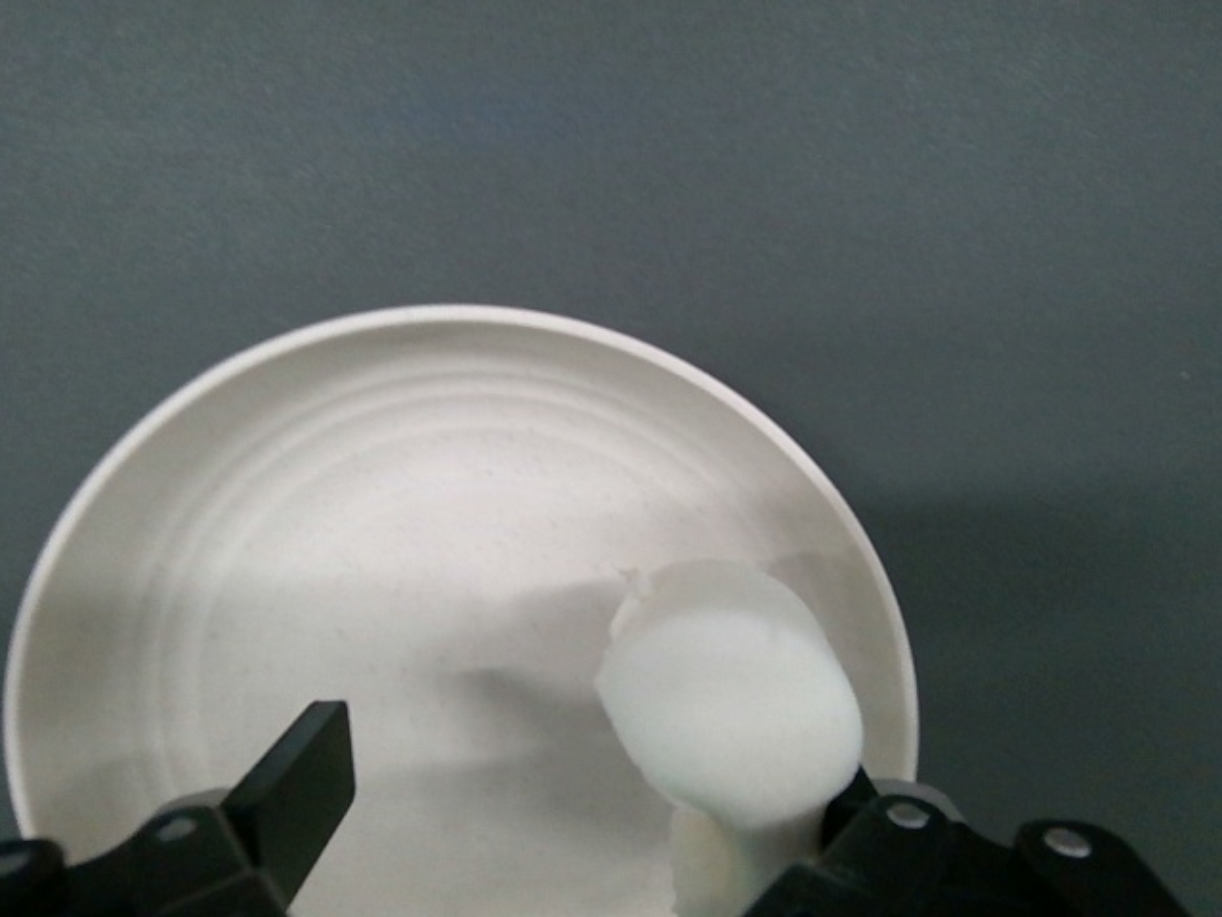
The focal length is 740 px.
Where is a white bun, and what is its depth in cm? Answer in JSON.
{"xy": [736, 698], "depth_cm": 11.7}
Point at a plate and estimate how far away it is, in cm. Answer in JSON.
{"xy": [380, 535], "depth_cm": 17.9}
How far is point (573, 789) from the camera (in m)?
0.193
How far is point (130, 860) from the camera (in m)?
0.100
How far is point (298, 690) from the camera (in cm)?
18.5
